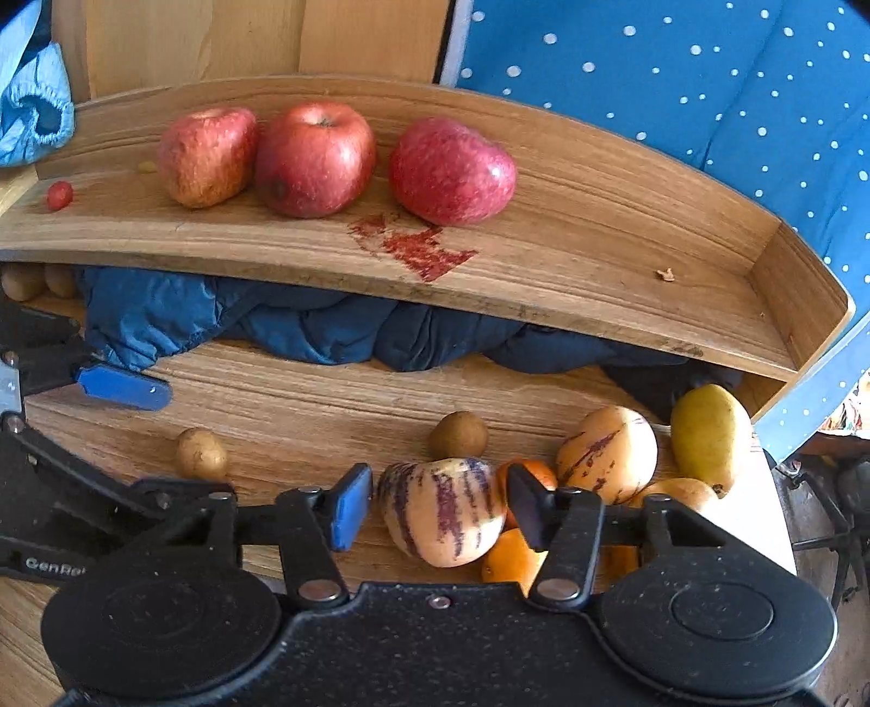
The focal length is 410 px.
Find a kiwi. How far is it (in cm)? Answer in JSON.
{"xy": [458, 434], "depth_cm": 19.1}
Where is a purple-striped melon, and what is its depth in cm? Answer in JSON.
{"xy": [441, 512], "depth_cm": 14.1}
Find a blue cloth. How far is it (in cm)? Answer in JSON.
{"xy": [218, 321], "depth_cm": 20.8}
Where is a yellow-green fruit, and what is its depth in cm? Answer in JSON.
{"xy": [704, 435], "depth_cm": 19.5}
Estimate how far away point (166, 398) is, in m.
0.188
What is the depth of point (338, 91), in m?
0.199
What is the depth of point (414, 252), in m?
0.199
